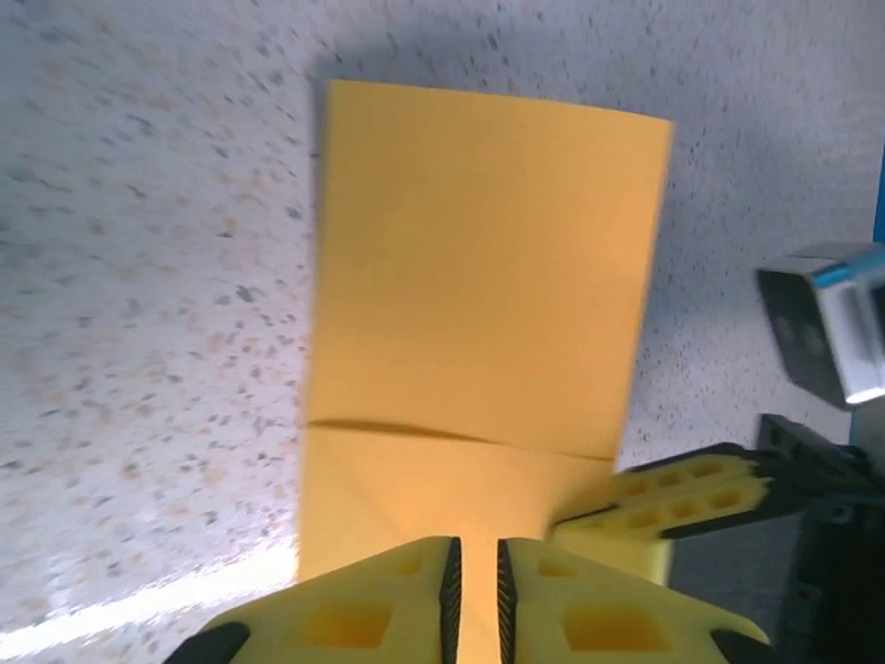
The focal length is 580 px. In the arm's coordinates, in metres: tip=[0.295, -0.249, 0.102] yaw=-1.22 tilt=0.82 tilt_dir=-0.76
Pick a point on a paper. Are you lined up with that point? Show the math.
Paper: at (487, 227)
Spot straight below the gripper: (253, 442)
Offset right in the image ≈ 0.054 m
Offset up in the image ≈ 0.059 m
Image right, in the arm's axes = (cos(yaw), sin(yaw)) = (cos(-1.22), sin(-1.22)) = (0.344, -0.939)
Image up, in the arm's axes = (-sin(yaw), cos(yaw)) = (0.939, 0.344)
Move = offset right × image right + offset up × image up = 0.054 × (0.344, -0.939) + 0.059 × (0.939, 0.344) = (0.074, -0.030) m
Target = tip + move = (0.295, -0.249) + (0.074, -0.030) = (0.369, -0.279) m
Distance to move = √(0.074² + (-0.030)²) = 0.080 m
Lined up (within 0.02 m)? 0.080 ≥ 0.02, so no
